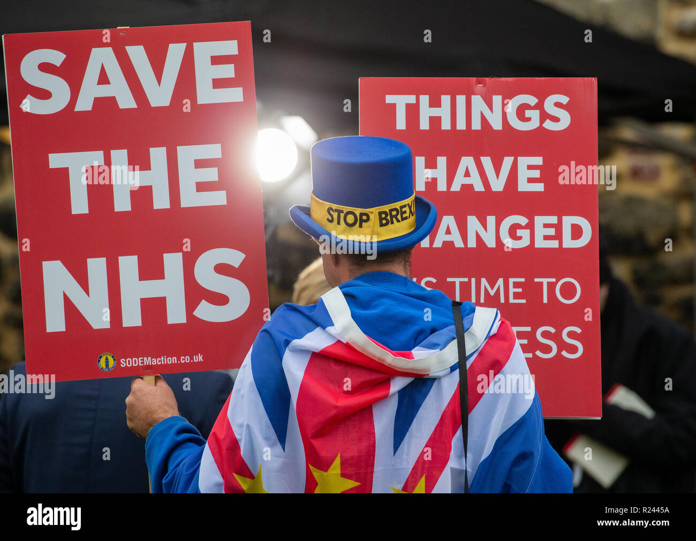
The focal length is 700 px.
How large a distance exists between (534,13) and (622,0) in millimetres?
2439

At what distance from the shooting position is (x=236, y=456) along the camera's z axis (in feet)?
4.45

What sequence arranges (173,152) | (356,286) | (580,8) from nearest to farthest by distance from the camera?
(356,286) < (173,152) < (580,8)

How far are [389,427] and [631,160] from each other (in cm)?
335

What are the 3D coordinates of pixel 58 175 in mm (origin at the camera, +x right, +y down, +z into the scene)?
(-708, -232, 1708)

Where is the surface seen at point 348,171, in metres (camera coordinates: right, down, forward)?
(0.00, -0.22, 1.52)

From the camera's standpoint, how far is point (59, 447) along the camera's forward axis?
1838 mm

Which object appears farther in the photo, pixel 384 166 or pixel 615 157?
pixel 615 157

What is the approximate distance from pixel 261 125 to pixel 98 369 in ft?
3.52

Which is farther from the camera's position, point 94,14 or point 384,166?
point 94,14

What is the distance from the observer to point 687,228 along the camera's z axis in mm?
4137

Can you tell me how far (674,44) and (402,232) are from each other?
3.36 m

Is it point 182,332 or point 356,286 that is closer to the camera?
point 356,286

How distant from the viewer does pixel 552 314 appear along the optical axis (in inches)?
71.0

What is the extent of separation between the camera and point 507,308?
1.81 metres

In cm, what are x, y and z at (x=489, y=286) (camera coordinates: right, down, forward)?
(37, 4, 182)

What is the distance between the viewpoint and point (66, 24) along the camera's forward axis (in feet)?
5.99

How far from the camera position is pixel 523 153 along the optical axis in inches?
71.7

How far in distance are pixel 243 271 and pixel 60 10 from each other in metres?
0.86

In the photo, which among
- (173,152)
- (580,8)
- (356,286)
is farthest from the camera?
(580,8)

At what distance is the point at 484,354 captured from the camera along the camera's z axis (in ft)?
4.53

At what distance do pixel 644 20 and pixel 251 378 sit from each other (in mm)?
3647

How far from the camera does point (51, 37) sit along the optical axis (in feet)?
5.66
